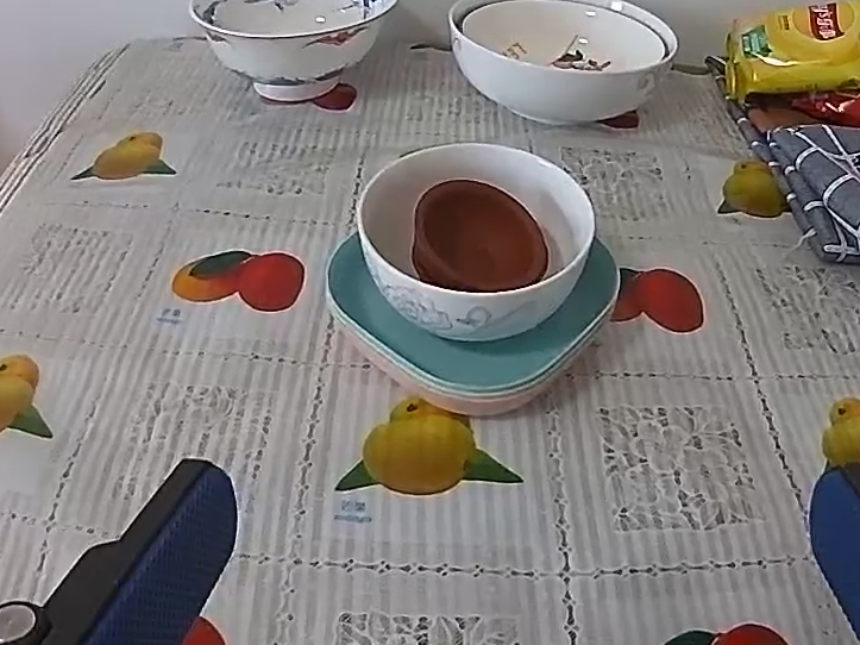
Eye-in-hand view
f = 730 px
(1) Distance of the table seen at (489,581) from the lens in cm? Use a full sentence.
Solution: From where the picture was taken, the table is about 30.0cm away.
(2) Distance of the white bowl from the lens in cm? Use a full sentence.
Solution: From where the picture was taken, the white bowl is about 34.2cm away.
(3) The white bowl less wide than 8cm? Return a boolean.
Solution: False
(4) how far between the white bowl seen at (487,314) and the table
(in cm) Use a full sentence.
Solution: The direct distance between the white bowl and the table works out to 12.2cm.
